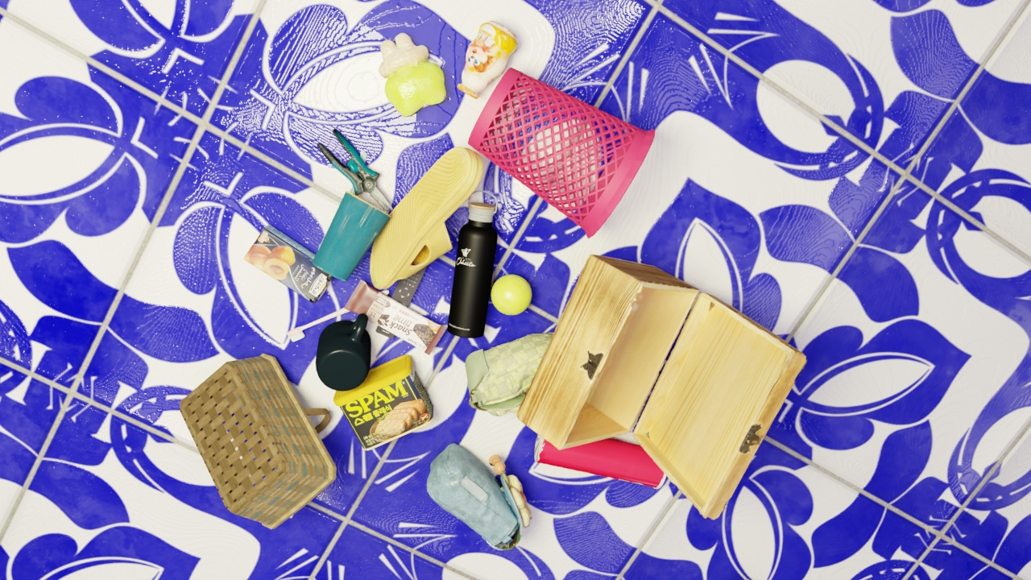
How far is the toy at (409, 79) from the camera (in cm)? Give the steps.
Opposite edges: (398, 33), (429, 106)
Physical size ≈ 11.7 cm
Size in pixels = sqrt((429 - 398)^2 + (106 - 33)^2) = 79 px
Focal length ≈ 740 px
Depth = focal length * physical size / size in pixels = 740 * 11.7 / 79 = 109.6 cm
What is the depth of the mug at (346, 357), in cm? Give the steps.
Opposite edges: (343, 320), (343, 391)
Physical size ≈ 11.2 cm
Size in pixels = 391 - 320 = 71 px
Depth = focal length * physical size / size in pixels = 740 * 11.2 / 71 = 116.7 cm
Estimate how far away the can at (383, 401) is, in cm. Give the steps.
Opposite edges: (348, 422), (423, 384)
Physical size ≈ 13.8 cm
Size in pixels = sqrt((423 - 348)^2 + (422 - 384)^2) = 84 px
Depth = focal length * physical size / size in pixels = 740 * 13.8 / 84 = 121.6 cm
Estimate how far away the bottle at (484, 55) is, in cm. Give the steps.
Opposite edges: (502, 26), (468, 95)
Physical size ≈ 11.4 cm
Size in pixels = sqrt((502 - 468)^2 + (95 - 26)^2) = 77 px
Depth = focal length * physical size / size in pixels = 740 * 11.4 / 77 = 109.6 cm
